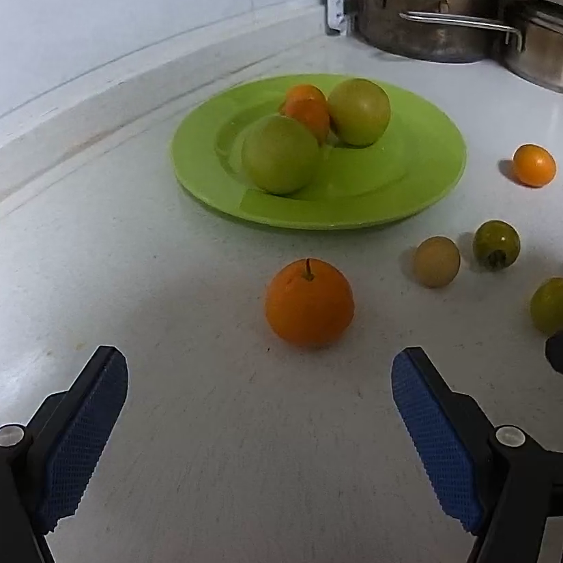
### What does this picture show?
A two-fingered gripper is open over a light countertop with round fruits scattered on it, a green plate holding more fruit, and metal pots at the back.

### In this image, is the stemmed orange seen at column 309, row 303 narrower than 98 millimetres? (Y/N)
Y

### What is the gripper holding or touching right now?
The gripper is open and isn't holding anything.

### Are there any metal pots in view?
Yes, there are metal pots at the top right.

